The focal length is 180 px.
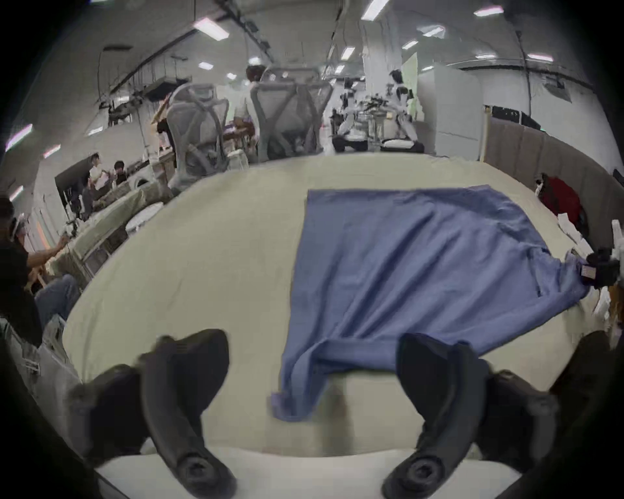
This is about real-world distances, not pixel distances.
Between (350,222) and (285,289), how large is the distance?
7.47 inches

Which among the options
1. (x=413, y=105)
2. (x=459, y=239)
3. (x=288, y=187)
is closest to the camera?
(x=459, y=239)

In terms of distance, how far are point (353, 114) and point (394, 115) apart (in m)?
0.911

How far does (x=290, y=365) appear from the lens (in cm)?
15.9

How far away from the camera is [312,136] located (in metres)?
1.109

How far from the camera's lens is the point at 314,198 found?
455 millimetres

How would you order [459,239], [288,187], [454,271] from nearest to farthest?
[454,271], [459,239], [288,187]

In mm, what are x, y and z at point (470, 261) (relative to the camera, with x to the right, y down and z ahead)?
(255, 19, 228)

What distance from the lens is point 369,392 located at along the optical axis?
0.442 ft

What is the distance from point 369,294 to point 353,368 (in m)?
0.093

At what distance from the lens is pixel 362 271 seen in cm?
25.2

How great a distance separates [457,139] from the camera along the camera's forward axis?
2.104 m

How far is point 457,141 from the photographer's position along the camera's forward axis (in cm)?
213.0

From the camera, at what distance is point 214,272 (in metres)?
0.293

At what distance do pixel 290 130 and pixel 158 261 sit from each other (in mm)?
1049

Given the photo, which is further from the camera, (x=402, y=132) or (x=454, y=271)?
(x=402, y=132)

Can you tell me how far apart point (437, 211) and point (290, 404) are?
437mm

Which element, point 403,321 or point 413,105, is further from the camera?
point 413,105

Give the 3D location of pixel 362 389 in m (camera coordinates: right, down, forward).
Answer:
(0.047, 0.131, 0.138)

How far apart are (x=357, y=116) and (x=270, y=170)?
10.642 feet

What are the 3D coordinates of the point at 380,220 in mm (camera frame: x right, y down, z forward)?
(134, -58, 345)

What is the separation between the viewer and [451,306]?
0.597 feet

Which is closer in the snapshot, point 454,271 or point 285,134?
point 454,271
